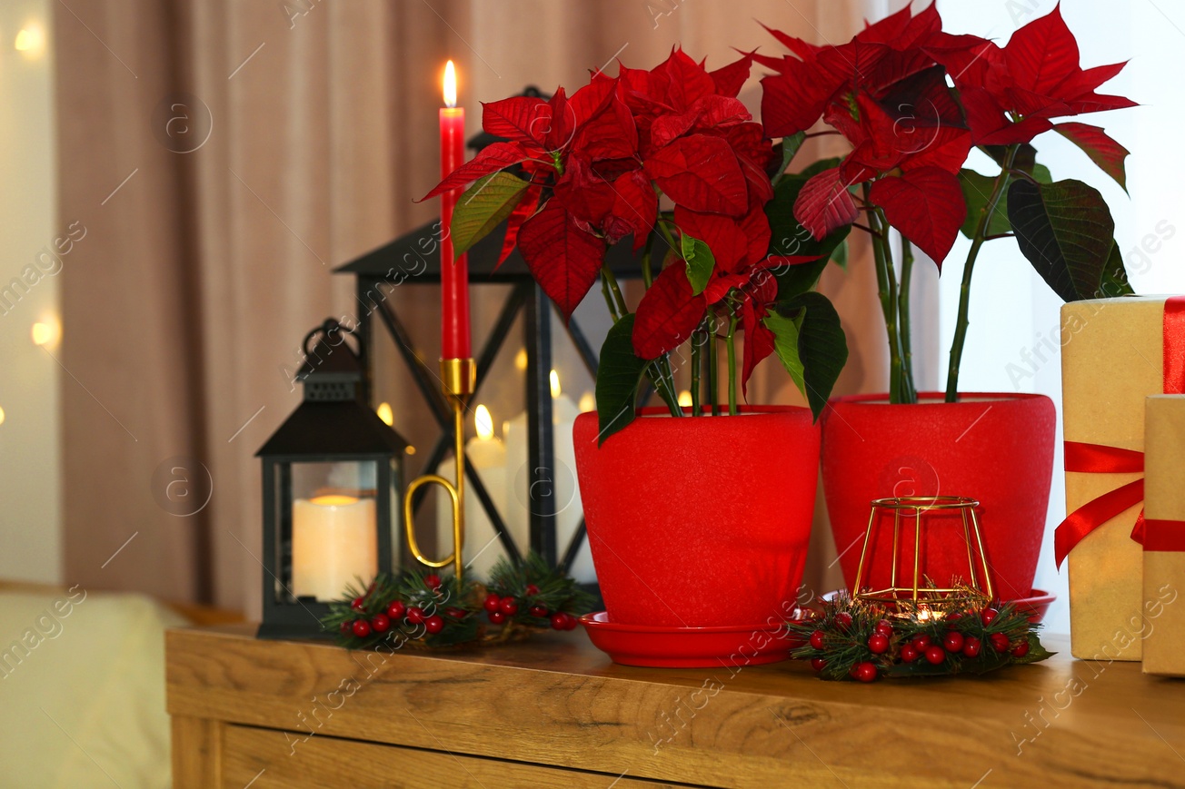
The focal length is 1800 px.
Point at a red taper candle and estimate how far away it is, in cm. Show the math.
Position in the image: (448, 200)
Edge pixels: (448, 63), (457, 357)
Size in pixels = √((457 − 448)² + (357 − 63)²) = 294 px
True size ≈ 19.2 cm
Depth = focal length × true size / size in pixels = 1800 × 19.2 / 294 = 117.6 cm
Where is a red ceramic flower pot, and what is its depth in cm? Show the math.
Position in the image: (700, 513)
Edge pixels: (592, 546), (816, 481)
Size in pixels = √((816 − 592)² + (546 − 481)²) = 233 px
True size ≈ 13.1 cm
Depth = focal length × true size / size in pixels = 1800 × 13.1 / 233 = 101.2 cm
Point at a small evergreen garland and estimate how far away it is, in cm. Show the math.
Position in the image: (457, 606)
Edge pixels: (323, 621), (588, 595)
Size in pixels = √((588 − 323)² + (621 − 595)²) = 266 px
True size ≈ 16.4 cm
Depth = focal length × true size / size in pixels = 1800 × 16.4 / 266 = 111.0 cm
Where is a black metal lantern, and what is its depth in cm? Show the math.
Position in the image: (327, 490)
Edge pixels: (307, 636), (348, 330)
Size in pixels = √((348 − 307)² + (636 − 330)²) = 309 px
True size ≈ 20.5 cm
Depth = focal length × true size / size in pixels = 1800 × 20.5 / 309 = 119.4 cm
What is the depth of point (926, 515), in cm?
101.9
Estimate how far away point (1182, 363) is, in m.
0.981
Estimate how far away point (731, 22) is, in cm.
133.0
